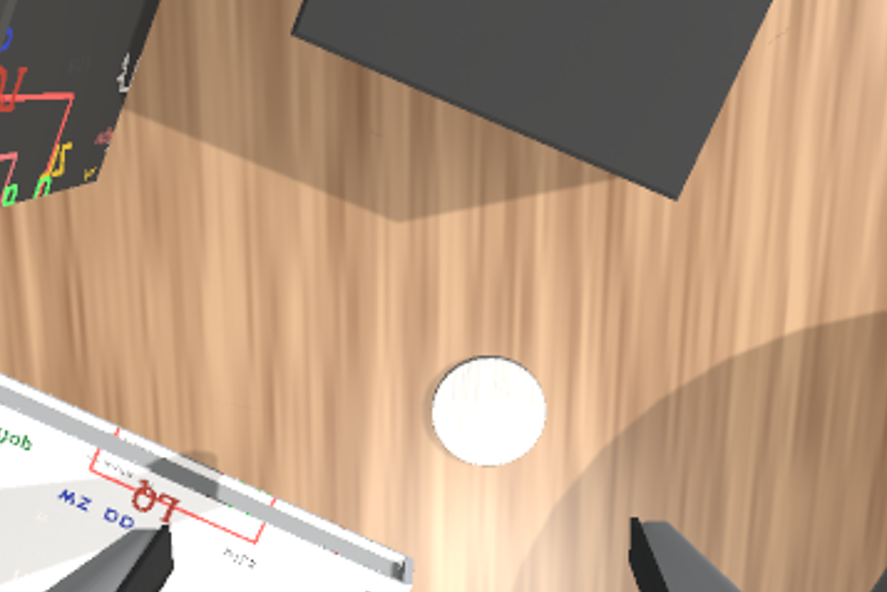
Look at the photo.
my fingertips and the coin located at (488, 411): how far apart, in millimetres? 67 mm.
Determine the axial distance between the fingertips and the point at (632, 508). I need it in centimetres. 6.9 cm.
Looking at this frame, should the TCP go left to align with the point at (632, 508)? No.
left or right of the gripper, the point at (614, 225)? Right.
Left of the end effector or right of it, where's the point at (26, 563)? Left.
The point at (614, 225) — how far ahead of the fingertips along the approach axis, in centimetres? 6.8 cm.
